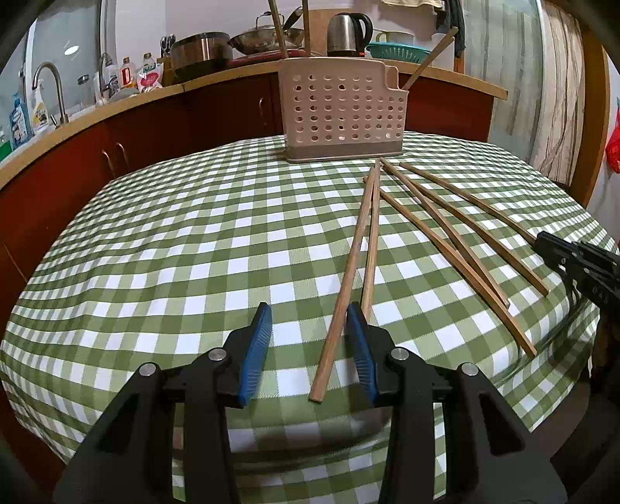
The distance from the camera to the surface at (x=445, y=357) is 10.2cm.
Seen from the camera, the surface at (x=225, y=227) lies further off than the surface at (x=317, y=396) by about 10.8cm.
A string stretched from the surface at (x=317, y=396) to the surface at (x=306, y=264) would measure 8.8cm.
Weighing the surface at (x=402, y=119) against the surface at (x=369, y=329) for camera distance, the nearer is the surface at (x=369, y=329).
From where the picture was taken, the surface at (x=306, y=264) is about 16.1cm away.
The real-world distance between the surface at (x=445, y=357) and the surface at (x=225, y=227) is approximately 19.3cm.
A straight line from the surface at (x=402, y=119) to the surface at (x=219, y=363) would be 36.9cm long.
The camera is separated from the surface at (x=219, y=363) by 7.1cm.
